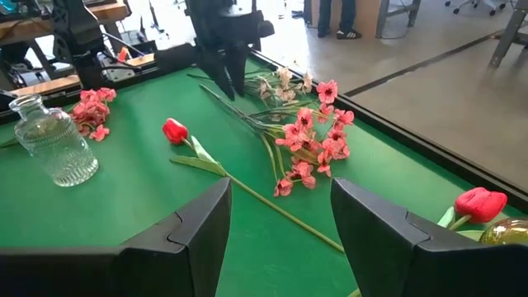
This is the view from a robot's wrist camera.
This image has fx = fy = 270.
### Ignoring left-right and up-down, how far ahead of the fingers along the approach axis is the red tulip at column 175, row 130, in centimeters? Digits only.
31.4

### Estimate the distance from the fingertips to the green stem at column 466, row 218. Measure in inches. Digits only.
11.0

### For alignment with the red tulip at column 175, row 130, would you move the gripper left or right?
left

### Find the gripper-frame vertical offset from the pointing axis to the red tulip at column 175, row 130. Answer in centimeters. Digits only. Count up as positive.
-7.2

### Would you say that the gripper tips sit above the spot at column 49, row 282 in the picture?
yes

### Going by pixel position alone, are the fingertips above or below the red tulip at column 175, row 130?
below

